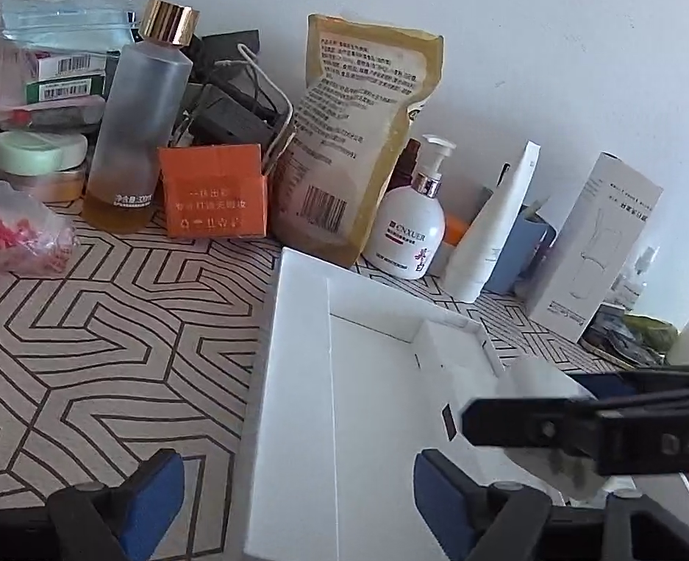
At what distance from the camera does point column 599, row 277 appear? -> 58.6 centimeters
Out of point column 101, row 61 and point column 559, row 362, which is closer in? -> point column 101, row 61
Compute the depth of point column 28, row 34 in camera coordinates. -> 33.9 centimeters
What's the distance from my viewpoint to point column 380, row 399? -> 34.5 centimeters
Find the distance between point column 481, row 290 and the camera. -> 63.5 centimeters
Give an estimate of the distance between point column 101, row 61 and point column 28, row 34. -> 6.8 centimeters
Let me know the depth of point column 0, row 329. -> 25.6 centimeters
